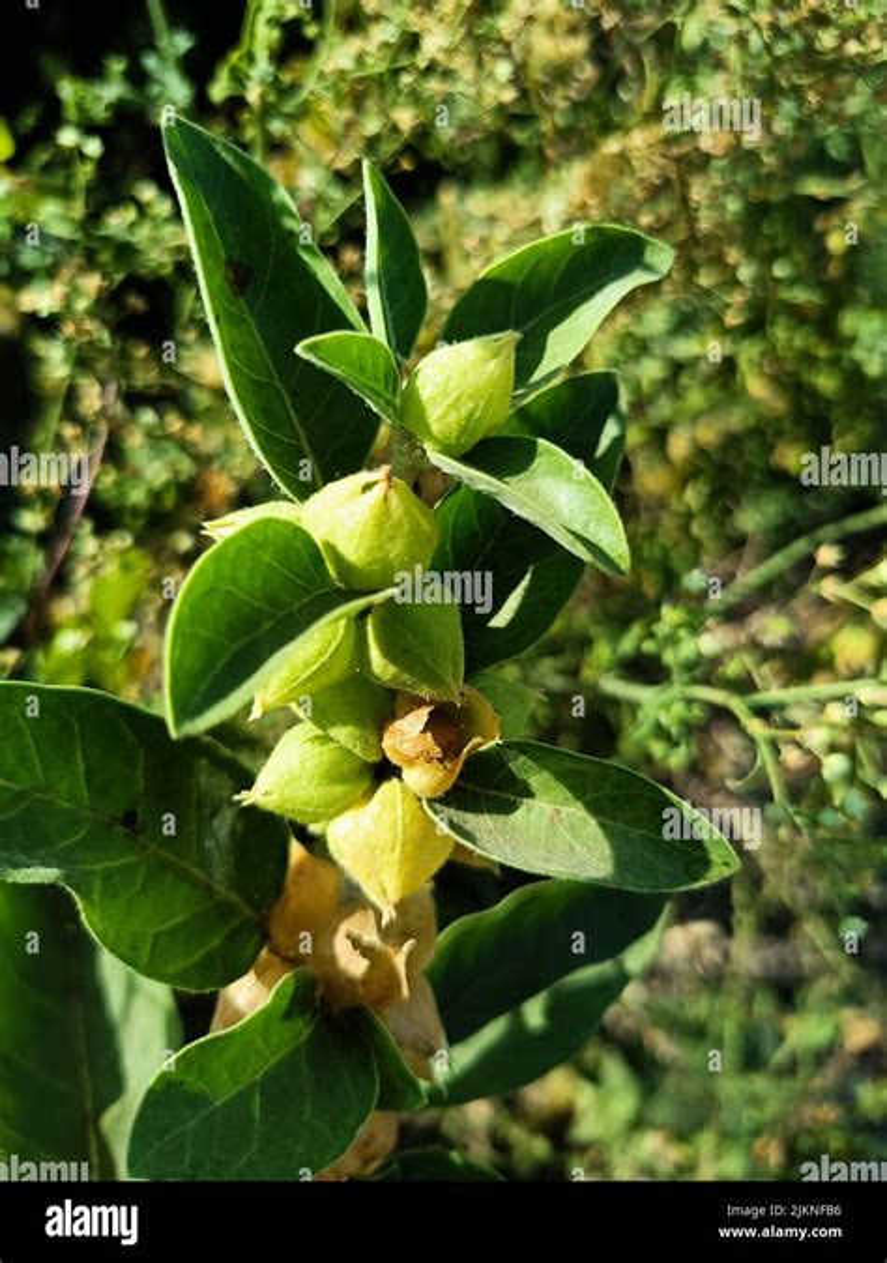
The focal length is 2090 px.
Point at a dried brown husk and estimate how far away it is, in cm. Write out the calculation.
Pixel: (436, 738)
Edge pixels: (395, 764), (491, 706)
Span in pixels = sqrt((491 - 395)**2 + (764 - 706)**2) = 112 px
Actual span ~ 1.3 cm
Distance from the camera = focal length * actual span / span in pixels = 2090 * 1.3 / 112 = 24.3 cm
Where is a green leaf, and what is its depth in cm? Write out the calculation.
Pixel: (268, 313)
Edge pixels: (178, 118), (328, 478)
Span in pixels = sqrt((328 - 178)**2 + (478 - 118)**2) = 390 px
Actual span ~ 4.8 cm
Distance from the camera = focal length * actual span / span in pixels = 2090 * 4.8 / 390 = 25.7 cm
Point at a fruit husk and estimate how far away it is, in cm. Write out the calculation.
Pixel: (388, 844)
Edge pixels: (373, 794), (407, 895)
Span in pixels = sqrt((407 - 373)**2 + (895 - 794)**2) = 107 px
Actual span ~ 1.3 cm
Distance from the camera = focal length * actual span / span in pixels = 2090 * 1.3 / 107 = 25.4 cm
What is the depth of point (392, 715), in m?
0.254
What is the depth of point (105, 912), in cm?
27.0
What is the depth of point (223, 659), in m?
0.222
